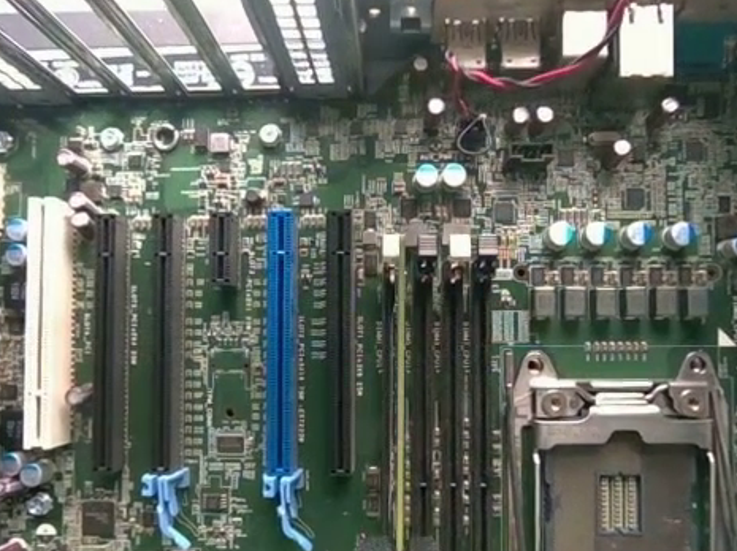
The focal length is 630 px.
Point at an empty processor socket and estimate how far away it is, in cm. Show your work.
Position in the image: (622, 502)
Edges: (533, 487), (729, 480)
Apparent size = √((729 - 533)² + (487 - 480)²) = 196 px
Physical size ≈ 6.8 cm
Distance from the camera = focal length · physical size / apparent size = 630 · 6.8 / 196 = 21.9 cm
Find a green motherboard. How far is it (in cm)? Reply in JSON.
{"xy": [229, 406], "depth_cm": 22.2}
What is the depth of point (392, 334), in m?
0.22
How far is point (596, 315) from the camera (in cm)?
21.4
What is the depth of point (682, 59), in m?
0.21
